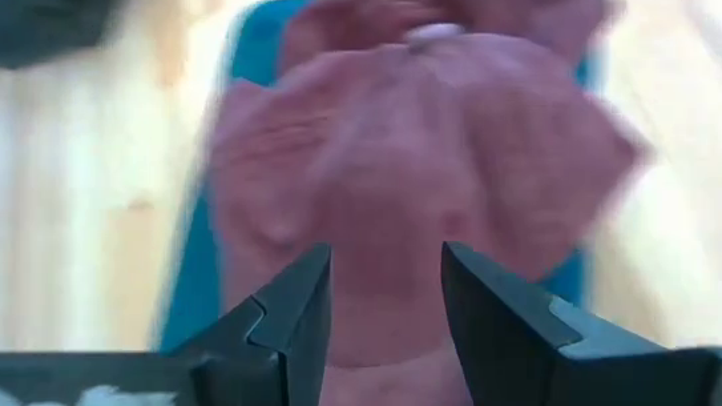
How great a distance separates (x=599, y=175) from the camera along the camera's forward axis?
0.517ft

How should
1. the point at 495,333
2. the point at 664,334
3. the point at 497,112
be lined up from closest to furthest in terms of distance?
the point at 495,333 → the point at 497,112 → the point at 664,334

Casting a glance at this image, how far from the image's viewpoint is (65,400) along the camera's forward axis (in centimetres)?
3.5

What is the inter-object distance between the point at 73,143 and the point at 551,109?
381mm

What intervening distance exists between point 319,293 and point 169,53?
0.34 metres

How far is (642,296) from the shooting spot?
205 mm

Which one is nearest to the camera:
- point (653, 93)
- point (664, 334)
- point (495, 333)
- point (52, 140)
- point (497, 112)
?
point (495, 333)

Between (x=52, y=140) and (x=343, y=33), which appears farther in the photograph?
(x=52, y=140)

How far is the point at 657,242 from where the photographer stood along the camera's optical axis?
0.684 ft

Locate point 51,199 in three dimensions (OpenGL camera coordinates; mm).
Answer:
(-261, 3, -358)

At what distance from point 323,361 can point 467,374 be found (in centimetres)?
3.0

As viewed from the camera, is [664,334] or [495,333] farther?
[664,334]

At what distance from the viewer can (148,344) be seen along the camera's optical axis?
0.29 metres

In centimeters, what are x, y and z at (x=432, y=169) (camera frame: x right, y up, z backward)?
(2.6, 1.2, -15.6)

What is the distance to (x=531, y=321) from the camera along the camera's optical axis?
0.07 metres

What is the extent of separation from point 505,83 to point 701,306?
140 millimetres

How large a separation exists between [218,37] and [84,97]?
14.3 centimetres

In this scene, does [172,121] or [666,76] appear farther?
[172,121]

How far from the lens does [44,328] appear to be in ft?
1.06

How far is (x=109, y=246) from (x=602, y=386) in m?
0.35

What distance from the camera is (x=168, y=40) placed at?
361 mm

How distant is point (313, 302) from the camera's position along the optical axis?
0.08 metres

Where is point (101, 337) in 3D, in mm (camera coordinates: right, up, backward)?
(-183, -95, -303)
